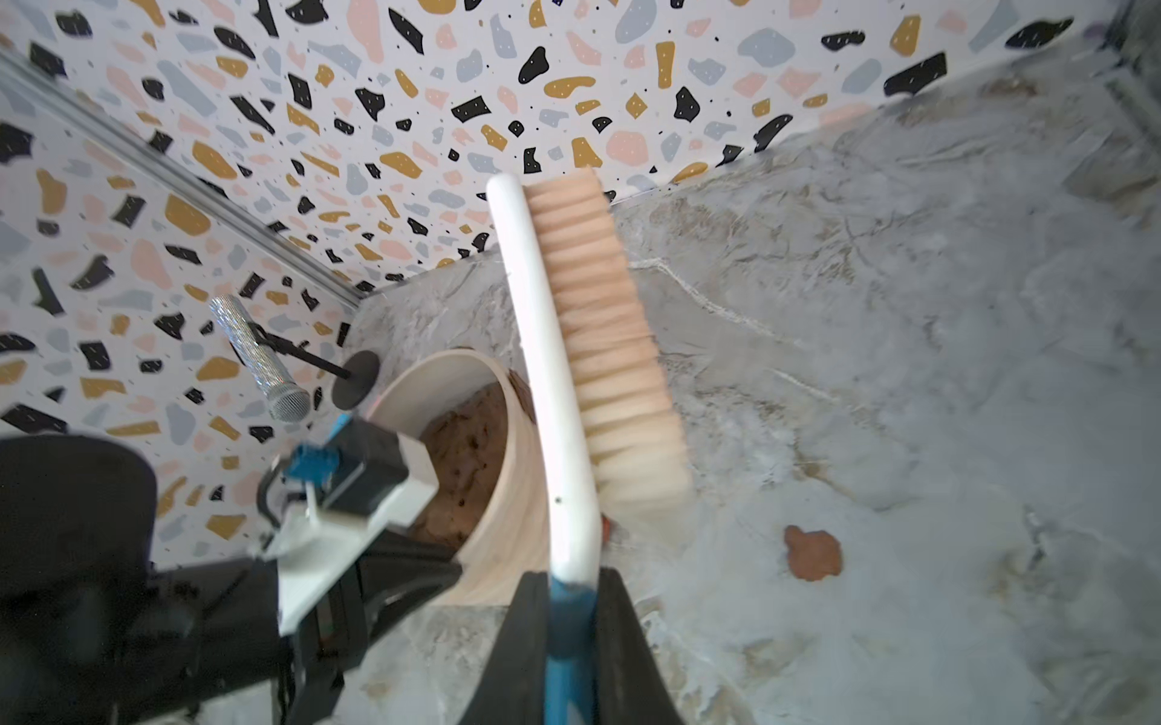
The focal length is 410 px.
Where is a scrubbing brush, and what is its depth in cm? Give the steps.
Position in the image: (586, 439)
Endpoints: (542, 448), (682, 433)
Span in the image = √((682 - 542)² + (448 - 433)²) = 141 px
Actual span ≈ 3.3 cm
Depth = focal length · actual span / span in the image = 410 · 3.3 / 141 = 9.6 cm
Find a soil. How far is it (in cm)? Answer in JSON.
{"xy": [465, 436], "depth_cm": 40.6}
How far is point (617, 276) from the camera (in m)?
0.112
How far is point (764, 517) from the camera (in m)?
0.351
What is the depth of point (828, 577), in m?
0.314
